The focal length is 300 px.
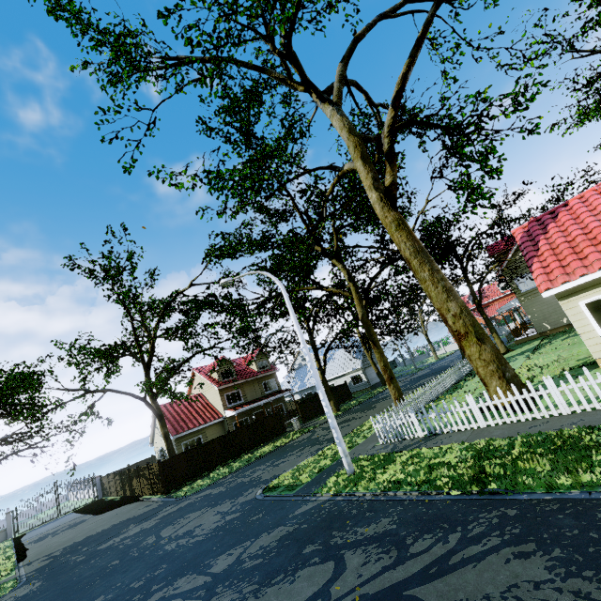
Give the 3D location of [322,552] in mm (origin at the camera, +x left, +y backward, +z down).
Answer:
(-483, -6578, 5519)

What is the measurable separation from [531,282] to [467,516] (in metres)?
27.3

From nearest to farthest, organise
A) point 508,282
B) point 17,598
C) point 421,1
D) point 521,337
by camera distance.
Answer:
point 17,598
point 421,1
point 508,282
point 521,337

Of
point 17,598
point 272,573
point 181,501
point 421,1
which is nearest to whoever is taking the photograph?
point 272,573

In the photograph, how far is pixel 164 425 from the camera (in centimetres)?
2503

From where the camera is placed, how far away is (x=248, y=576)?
676 centimetres

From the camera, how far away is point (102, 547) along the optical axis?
13.8 metres

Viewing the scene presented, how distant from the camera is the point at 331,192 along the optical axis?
21781 mm

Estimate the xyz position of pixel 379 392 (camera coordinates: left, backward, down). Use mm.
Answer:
(-8739, -33094, 10187)

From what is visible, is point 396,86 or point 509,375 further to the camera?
point 396,86

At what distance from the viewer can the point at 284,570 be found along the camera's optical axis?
6453 millimetres

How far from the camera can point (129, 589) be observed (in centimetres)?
841

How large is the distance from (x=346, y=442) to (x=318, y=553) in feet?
30.7

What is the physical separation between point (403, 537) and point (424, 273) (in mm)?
9075

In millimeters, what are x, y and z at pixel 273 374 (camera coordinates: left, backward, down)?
(3284, -36875, 9046)

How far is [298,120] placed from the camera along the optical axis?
998 inches

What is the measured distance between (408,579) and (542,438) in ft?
17.2

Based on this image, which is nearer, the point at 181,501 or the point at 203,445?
the point at 181,501

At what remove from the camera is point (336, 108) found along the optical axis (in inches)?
597

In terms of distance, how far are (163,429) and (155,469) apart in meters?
3.42

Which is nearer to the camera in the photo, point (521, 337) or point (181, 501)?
point (181, 501)

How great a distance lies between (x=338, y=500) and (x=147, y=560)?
6866mm

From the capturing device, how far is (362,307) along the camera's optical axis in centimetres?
2136
